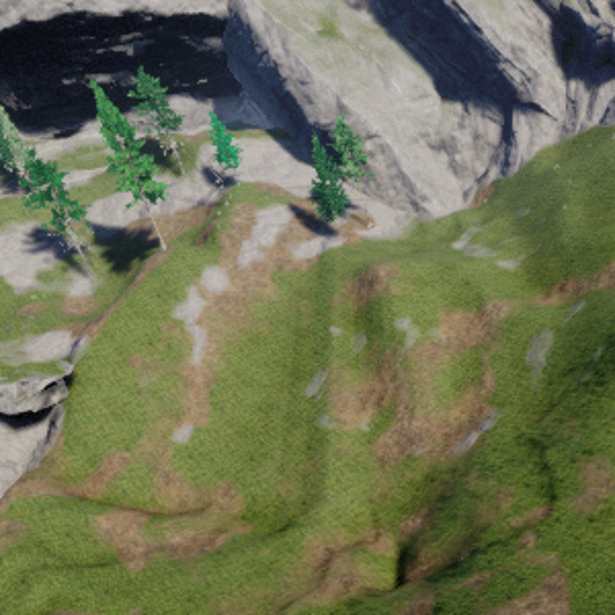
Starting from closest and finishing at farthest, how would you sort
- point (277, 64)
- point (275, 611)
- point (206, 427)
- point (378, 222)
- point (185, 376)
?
1. point (275, 611)
2. point (206, 427)
3. point (185, 376)
4. point (378, 222)
5. point (277, 64)

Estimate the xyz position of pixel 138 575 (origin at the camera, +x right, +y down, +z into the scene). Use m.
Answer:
(-10.38, 17.01, 42.14)

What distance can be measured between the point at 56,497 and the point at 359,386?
23.7 meters

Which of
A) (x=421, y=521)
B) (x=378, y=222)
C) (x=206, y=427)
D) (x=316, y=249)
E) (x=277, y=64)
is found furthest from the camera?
(x=277, y=64)

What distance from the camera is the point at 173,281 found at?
6718cm

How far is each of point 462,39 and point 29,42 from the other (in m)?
48.9

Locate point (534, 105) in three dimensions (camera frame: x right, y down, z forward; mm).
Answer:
(26310, -22972, 74766)

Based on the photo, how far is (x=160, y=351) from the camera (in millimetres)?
61669

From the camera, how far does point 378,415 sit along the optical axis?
51.4 meters

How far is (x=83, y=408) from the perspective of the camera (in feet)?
189

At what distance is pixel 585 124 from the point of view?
71268 millimetres

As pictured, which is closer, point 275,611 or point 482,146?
point 275,611

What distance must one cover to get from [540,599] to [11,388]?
44.4m

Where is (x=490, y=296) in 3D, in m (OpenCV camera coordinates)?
(16.32, -0.91, 56.28)

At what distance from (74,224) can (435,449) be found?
2163 inches

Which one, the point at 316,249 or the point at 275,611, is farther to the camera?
the point at 316,249

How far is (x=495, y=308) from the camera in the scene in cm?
5458

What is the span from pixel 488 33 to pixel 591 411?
170 ft

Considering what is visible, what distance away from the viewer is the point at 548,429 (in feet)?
134

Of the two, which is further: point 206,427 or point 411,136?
point 411,136

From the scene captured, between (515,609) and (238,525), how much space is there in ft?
79.3

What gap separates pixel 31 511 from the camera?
1874 inches

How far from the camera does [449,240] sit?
70215 millimetres
